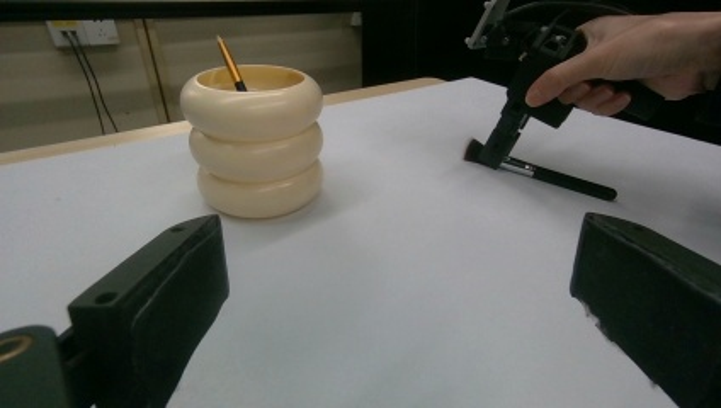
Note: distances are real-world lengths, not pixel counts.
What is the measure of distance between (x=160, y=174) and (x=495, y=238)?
303 mm

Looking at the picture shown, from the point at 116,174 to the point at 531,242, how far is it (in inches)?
14.47

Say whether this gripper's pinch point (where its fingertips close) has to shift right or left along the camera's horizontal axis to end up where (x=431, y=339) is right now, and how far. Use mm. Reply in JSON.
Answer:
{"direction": "right", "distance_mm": 30}

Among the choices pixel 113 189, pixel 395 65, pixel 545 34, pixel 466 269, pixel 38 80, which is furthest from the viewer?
pixel 395 65

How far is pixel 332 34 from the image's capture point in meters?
1.780

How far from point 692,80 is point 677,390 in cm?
30.7

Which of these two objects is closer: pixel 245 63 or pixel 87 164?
pixel 87 164

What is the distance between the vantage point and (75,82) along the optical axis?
1.179 m

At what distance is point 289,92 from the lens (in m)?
0.255

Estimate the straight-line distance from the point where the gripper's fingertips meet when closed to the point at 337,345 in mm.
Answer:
113

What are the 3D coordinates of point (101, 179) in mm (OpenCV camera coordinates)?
(-235, -23, 331)

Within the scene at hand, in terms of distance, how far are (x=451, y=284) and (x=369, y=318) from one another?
62mm

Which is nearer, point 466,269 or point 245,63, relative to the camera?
point 466,269

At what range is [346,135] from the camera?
444 millimetres

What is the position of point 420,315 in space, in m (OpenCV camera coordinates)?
(0.036, 0.066, 0.220)

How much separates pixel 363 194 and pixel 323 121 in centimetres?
18.5

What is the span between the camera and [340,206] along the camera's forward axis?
0.314m

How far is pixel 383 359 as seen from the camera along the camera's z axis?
194 millimetres

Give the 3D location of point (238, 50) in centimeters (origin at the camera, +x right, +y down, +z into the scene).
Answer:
(-50.3, -63.7, 151.5)

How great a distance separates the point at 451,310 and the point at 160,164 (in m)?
0.304

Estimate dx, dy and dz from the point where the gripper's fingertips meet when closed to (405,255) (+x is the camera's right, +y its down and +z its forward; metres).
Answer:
(0.022, 0.029, 0.151)

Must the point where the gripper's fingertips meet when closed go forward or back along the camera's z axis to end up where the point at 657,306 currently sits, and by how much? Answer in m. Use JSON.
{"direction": "back", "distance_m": 0.045}

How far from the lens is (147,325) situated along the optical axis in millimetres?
62

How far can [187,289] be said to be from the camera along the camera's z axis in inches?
2.92

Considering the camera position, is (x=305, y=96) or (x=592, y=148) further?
(x=592, y=148)

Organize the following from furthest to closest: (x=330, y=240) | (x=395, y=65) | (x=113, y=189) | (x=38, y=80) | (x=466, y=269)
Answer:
(x=395, y=65) > (x=38, y=80) > (x=113, y=189) > (x=330, y=240) > (x=466, y=269)

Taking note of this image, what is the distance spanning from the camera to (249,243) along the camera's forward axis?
0.267 metres
